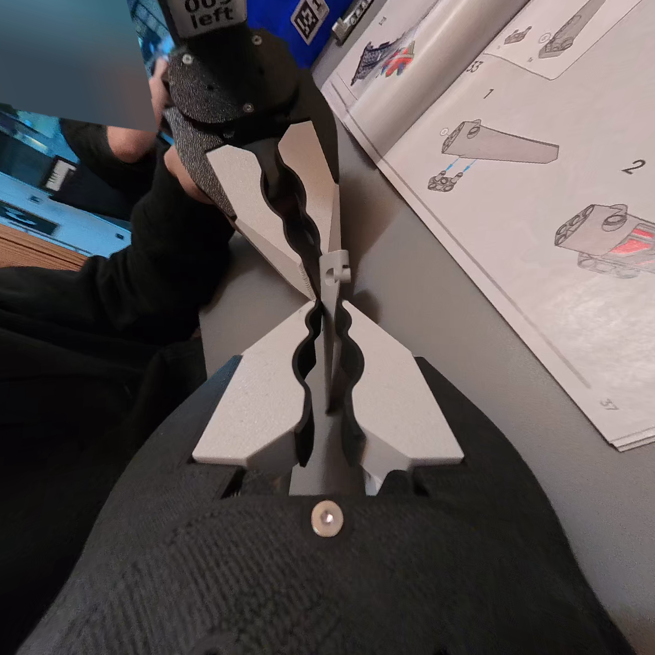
Pixel (602, 542) is at a depth of 8 centimetres.
In camera coordinates, pixel (98, 197) has a depth of 103 centimetres.
The distance from the camera to pixel (141, 431) comes out to 24 centimetres.
The camera sees pixel (366, 407) at a depth of 8 centimetres.
